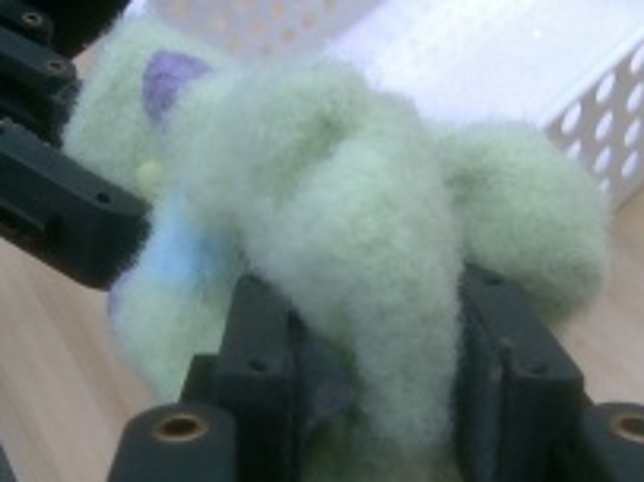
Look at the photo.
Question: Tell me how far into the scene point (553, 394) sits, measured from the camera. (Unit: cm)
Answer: Approximately 7.2cm.

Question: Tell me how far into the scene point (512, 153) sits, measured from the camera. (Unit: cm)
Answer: Approximately 9.9cm.

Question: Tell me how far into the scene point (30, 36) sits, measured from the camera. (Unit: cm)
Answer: Approximately 18.7cm.

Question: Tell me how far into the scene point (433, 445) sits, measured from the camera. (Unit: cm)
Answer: Approximately 8.5cm.

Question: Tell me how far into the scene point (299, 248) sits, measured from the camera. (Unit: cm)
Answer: Approximately 8.4cm.

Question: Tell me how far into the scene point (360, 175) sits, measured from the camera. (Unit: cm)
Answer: Approximately 8.3cm.

